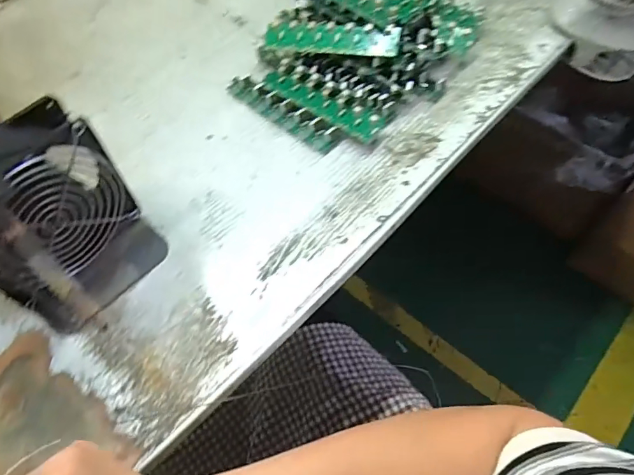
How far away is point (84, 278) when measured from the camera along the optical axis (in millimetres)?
368

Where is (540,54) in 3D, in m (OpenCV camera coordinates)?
(0.254, -0.208, 0.517)

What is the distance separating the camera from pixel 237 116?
0.467 meters

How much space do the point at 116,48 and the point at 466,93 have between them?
397mm

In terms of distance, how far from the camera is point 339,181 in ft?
1.399

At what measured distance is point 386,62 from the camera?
457 mm

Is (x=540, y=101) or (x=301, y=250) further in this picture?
(x=540, y=101)

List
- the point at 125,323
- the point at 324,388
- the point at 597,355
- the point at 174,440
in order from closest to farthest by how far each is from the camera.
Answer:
the point at 174,440 → the point at 125,323 → the point at 324,388 → the point at 597,355

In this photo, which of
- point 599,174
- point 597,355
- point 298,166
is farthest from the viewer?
point 597,355

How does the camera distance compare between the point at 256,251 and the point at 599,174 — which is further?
the point at 599,174

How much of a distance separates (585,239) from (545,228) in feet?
0.291

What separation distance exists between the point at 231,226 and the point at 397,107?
211mm

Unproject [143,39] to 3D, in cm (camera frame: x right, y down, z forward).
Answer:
(-20.3, -23.3, 52.9)

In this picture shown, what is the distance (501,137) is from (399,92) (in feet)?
2.267

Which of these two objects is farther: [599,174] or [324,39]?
[599,174]

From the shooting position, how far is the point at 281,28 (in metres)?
0.469

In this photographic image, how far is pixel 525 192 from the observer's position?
1.088 m

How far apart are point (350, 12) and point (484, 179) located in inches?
29.10

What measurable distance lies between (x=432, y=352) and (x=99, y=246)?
0.846 m

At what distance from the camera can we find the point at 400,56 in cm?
45.7

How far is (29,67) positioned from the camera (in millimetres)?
498

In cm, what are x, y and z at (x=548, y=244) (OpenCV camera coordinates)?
(56.8, 1.6, 111.6)

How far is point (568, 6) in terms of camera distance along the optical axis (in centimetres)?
52.9
